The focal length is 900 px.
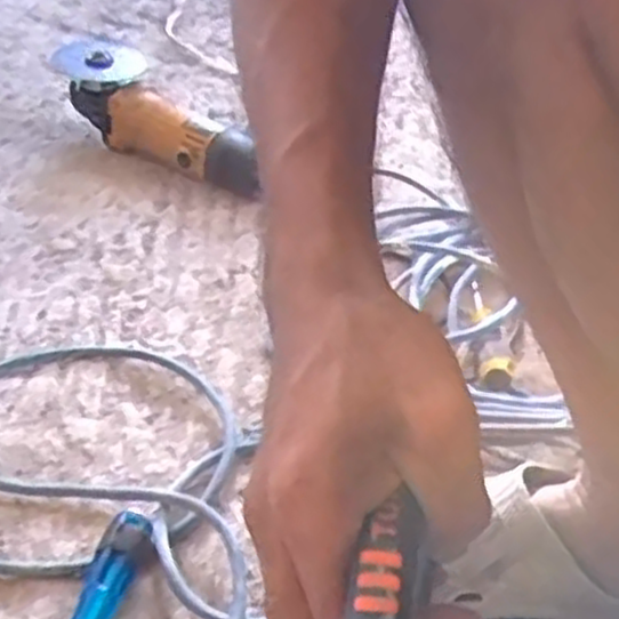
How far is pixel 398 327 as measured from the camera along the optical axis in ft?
0.937

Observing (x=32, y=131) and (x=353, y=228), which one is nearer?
(x=353, y=228)

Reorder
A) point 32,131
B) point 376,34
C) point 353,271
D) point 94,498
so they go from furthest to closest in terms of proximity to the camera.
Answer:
point 32,131, point 94,498, point 376,34, point 353,271

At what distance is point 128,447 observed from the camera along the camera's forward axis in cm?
64.0

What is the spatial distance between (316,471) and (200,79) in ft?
3.007

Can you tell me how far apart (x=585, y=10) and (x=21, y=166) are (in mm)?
694

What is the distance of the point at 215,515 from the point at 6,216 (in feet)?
1.358

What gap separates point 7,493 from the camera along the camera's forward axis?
0.588 m

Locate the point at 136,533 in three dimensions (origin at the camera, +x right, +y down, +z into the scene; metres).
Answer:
(-0.107, 0.138, 0.548)

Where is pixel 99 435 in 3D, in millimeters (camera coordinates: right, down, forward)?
(-151, 91, 644)

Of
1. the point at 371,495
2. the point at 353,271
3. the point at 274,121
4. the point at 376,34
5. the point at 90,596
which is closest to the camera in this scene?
the point at 371,495

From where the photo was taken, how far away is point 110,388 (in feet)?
2.240

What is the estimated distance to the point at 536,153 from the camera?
38.1cm

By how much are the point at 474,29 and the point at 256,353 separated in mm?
418

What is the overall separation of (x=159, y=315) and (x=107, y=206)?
0.560ft

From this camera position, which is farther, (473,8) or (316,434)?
(473,8)

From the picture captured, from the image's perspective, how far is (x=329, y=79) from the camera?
0.338 m

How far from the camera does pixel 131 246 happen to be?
32.88 inches

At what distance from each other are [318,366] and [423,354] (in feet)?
0.107

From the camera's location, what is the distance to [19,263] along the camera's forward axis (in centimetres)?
79.6

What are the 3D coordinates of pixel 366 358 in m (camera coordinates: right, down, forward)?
(0.017, 0.015, 0.278)

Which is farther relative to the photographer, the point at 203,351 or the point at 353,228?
the point at 203,351

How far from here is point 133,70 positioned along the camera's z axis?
3.091ft
